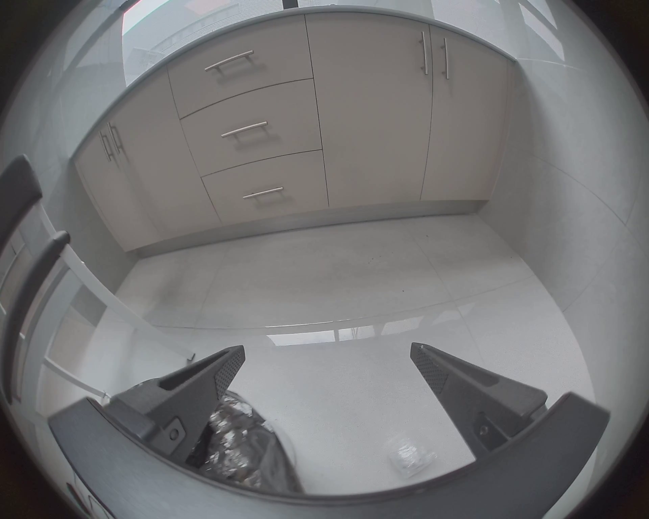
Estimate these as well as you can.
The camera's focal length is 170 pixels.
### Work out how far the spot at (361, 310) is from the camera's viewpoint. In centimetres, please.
About 46.2 cm.

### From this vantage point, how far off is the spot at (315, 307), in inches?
About 19.0 in.

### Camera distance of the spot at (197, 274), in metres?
About 0.639 m.

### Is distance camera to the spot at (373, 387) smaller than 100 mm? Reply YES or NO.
NO.

